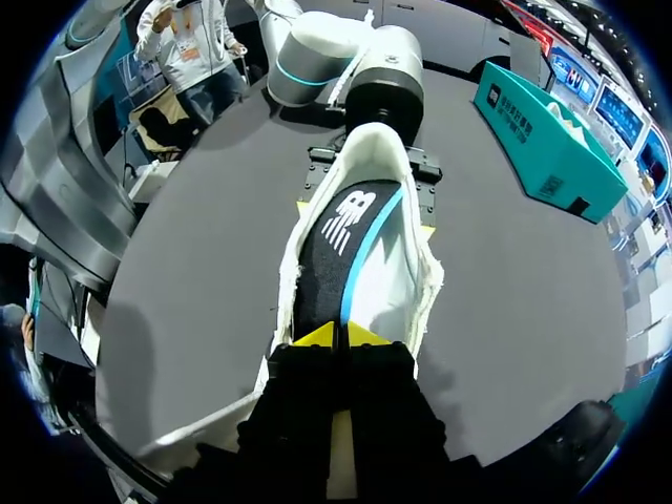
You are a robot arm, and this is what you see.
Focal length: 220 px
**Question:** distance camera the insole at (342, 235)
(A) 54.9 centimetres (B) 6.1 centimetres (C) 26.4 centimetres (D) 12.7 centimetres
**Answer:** (D) 12.7 centimetres

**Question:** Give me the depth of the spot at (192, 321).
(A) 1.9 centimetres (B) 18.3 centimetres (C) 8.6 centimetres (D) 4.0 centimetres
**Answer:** (B) 18.3 centimetres

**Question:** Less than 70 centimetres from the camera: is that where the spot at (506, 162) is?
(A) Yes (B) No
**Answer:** (A) Yes

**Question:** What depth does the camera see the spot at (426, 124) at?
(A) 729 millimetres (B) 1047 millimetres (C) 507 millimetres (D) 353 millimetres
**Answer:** (D) 353 millimetres

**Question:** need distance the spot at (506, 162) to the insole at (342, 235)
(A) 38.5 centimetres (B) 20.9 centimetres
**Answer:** (A) 38.5 centimetres

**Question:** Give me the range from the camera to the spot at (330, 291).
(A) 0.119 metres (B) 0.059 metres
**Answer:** (A) 0.119 metres

